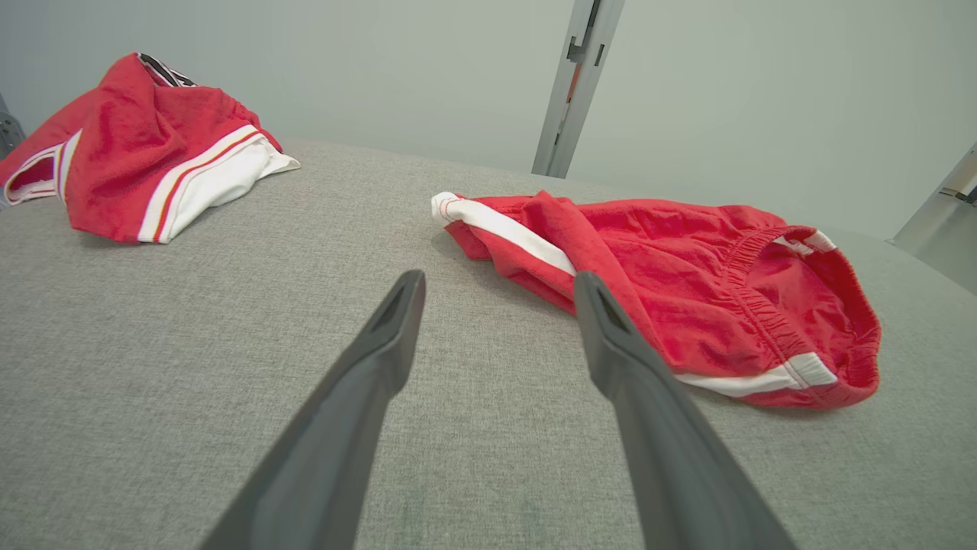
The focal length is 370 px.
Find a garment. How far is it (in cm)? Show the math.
Pixel: (671, 282)
Endpoints: (432, 200), (879, 347)
Apparent span = sqrt((879 - 432)^2 + (347 - 200)^2) = 471 px
Actual span ≈ 32.1 cm
Depth = focal length * actual span / apparent span = 370 * 32.1 / 471 = 25.2 cm
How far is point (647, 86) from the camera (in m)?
0.681
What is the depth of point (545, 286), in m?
0.252
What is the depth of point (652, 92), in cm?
68.8
